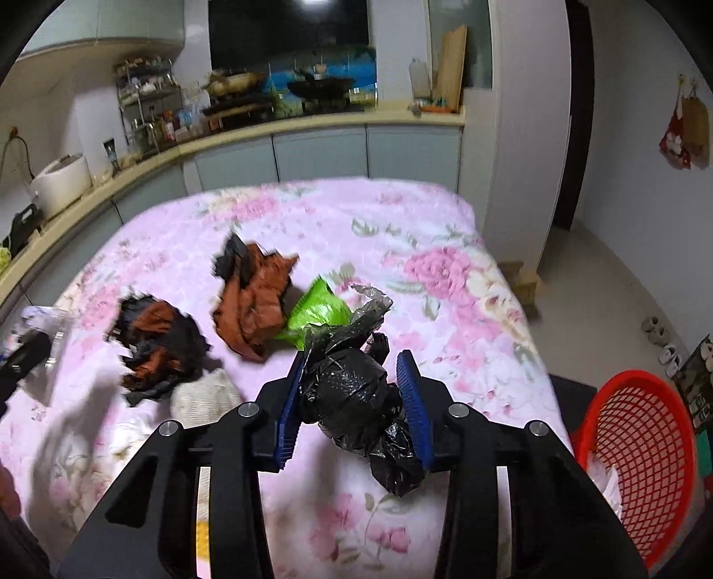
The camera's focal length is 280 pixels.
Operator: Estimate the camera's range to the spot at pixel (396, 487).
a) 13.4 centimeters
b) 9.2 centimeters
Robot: b) 9.2 centimeters
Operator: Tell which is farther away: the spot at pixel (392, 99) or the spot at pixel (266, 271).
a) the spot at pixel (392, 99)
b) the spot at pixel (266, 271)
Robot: a) the spot at pixel (392, 99)
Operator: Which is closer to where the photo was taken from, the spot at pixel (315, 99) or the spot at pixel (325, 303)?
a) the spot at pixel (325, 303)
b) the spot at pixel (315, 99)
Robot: a) the spot at pixel (325, 303)
